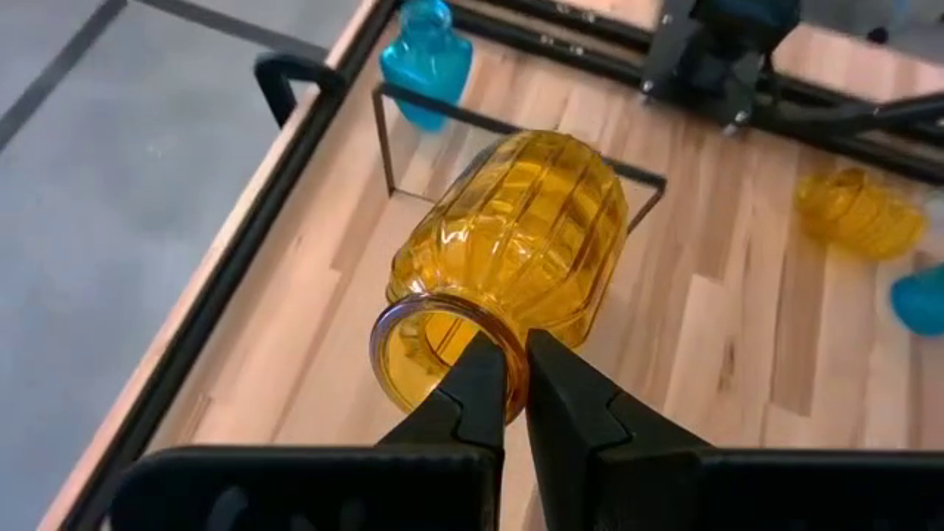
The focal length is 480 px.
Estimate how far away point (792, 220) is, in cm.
51.0
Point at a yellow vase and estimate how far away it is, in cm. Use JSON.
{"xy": [506, 257], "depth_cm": 11.3}
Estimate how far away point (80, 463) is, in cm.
38.3
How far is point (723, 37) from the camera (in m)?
0.478
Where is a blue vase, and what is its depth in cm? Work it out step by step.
Position in the image: (919, 288)
Opposite edges: (917, 273), (917, 332)
Span in the image = 332 - 273 = 59 px
Physical span ≈ 5.9 cm
Depth = focal length · physical span / span in the image = 480 · 5.9 / 59 = 48.0 cm
